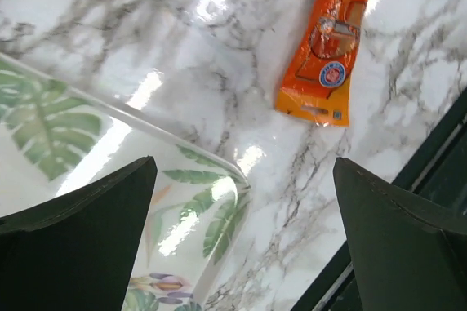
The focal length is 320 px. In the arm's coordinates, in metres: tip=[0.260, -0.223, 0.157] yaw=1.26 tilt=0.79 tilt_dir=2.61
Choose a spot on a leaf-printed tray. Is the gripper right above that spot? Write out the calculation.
Leaf-printed tray: pixel (60, 139)
Spot straight below the gripper: (216, 127)
Error right in the image ≈ -0.129 m
Error up in the image ≈ -0.006 m
Image right, in the arm's axes = (cos(yaw), sin(yaw)) = (cos(1.26), sin(1.26)) = (0.306, 0.952)
Image up, in the arm's axes = (-sin(yaw), cos(yaw)) = (-0.952, 0.306)
Move = error right × image right + error up × image up = -0.129 × (0.306, 0.952) + (-0.006) × (-0.952, 0.306) = (-0.034, -0.125) m
Target = tip + move = (0.260, -0.223) + (-0.034, -0.125) = (0.226, -0.348) m
Length of the move = √((-0.034)² + (-0.125)²) = 0.130 m
Lined up (within 0.02 m)? 0.130 ≥ 0.02, so no
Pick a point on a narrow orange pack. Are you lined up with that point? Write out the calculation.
Narrow orange pack: pixel (314, 91)
Spot straight below the gripper: (216, 127)
Error right in the image ≈ 0.086 m
Error up in the image ≈ 0.033 m
Image right, in the arm's axes = (cos(yaw), sin(yaw)) = (cos(1.26), sin(1.26)) = (0.306, 0.952)
Image up, in the arm's axes = (-sin(yaw), cos(yaw)) = (-0.952, 0.306)
Move = error right × image right + error up × image up = 0.086 × (0.306, 0.952) + 0.033 × (-0.952, 0.306) = (-0.005, 0.092) m
Target = tip + move = (0.260, -0.223) + (-0.005, 0.092) = (0.255, -0.131) m
Length of the move = √((-0.005)² + 0.092²) = 0.092 m
Lined up (within 0.02 m)? 0.092 ≥ 0.02, so no
